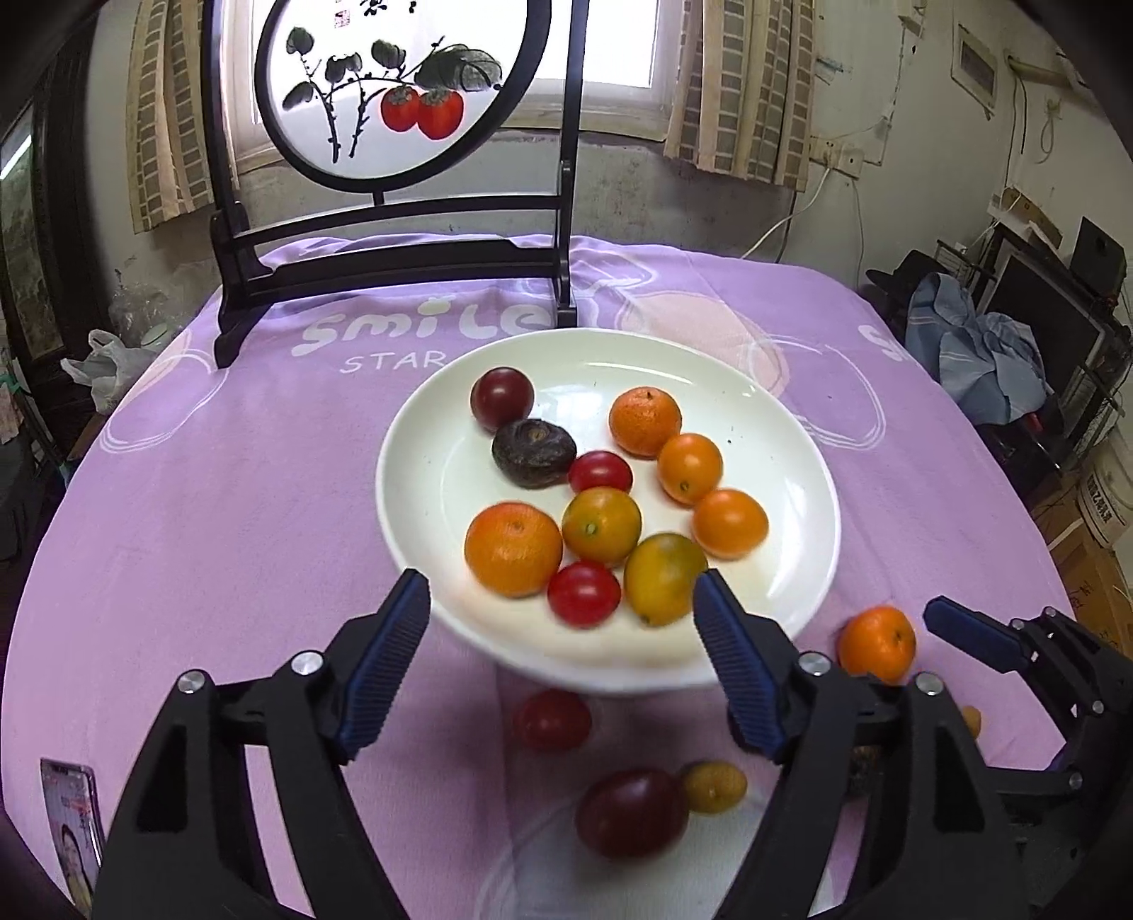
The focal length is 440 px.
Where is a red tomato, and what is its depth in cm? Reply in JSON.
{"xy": [584, 592], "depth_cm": 17.2}
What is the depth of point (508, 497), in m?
0.238
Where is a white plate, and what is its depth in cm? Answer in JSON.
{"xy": [438, 477], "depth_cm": 24.1}
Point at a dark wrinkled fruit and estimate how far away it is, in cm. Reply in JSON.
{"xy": [532, 451], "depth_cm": 23.1}
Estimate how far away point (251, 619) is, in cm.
17.5
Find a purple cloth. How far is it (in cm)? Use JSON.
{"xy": [214, 538], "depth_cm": 20.2}
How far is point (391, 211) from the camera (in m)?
0.324
